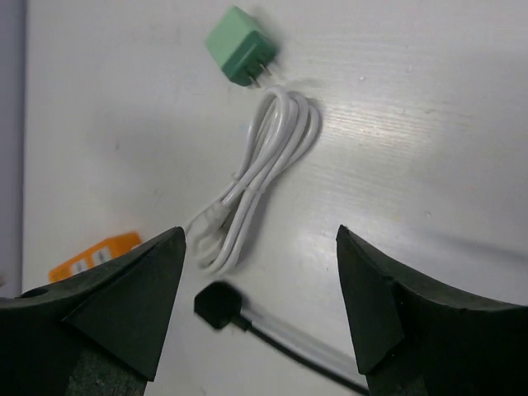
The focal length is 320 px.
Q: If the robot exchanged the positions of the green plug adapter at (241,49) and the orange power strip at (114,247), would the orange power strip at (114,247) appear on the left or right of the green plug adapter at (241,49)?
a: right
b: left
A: a
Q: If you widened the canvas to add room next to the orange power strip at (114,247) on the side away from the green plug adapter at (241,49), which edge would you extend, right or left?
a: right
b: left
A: b
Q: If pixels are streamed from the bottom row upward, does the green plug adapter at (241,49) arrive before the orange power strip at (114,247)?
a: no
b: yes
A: a
